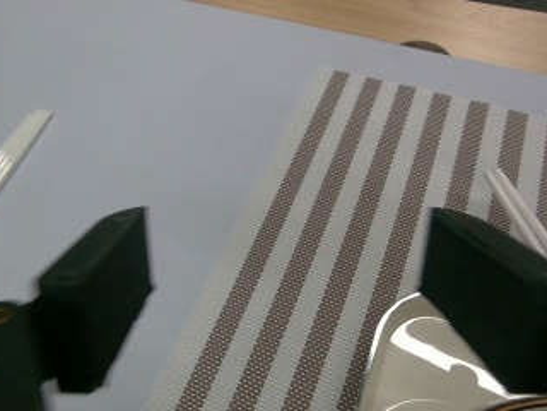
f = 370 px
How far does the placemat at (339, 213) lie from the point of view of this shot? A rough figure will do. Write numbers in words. twenty-one centimetres
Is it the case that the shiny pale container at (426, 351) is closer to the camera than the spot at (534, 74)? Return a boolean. true
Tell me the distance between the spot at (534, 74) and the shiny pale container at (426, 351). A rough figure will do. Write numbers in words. twenty centimetres
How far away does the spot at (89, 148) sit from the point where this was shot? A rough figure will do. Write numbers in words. twenty-five centimetres
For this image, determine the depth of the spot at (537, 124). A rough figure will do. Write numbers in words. twenty-three centimetres
